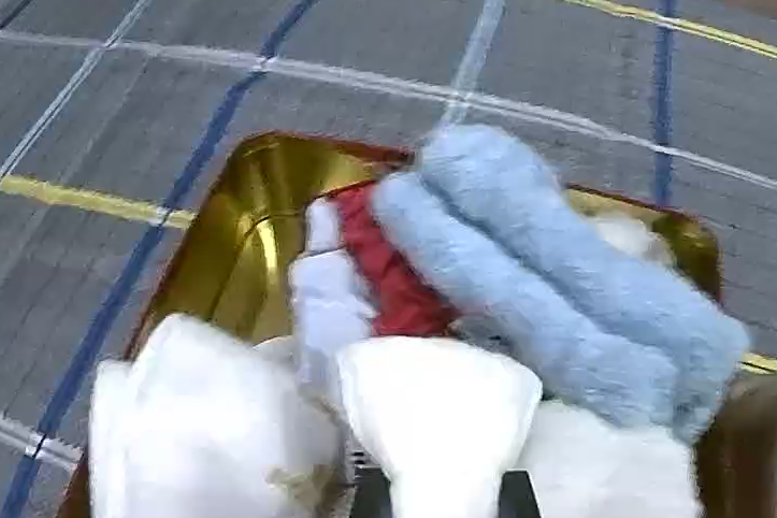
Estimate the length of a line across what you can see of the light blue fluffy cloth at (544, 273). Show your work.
Physical size ~ 10.9 cm
Edges: (416, 167), (713, 413)
Size in the image = sqrt((713 - 416)**2 + (413 - 167)**2) = 386 px
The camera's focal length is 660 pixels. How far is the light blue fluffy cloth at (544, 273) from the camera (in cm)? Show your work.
Depth = focal length * physical size / size in the image = 660 * 10.9 / 386 = 18.6 cm
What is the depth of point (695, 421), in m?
0.163
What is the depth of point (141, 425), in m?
0.143
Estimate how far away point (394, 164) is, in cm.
22.8
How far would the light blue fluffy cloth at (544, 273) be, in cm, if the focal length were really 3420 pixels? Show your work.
Depth = focal length * physical size / size in the image = 3420 * 10.9 / 386 = 96.6 cm
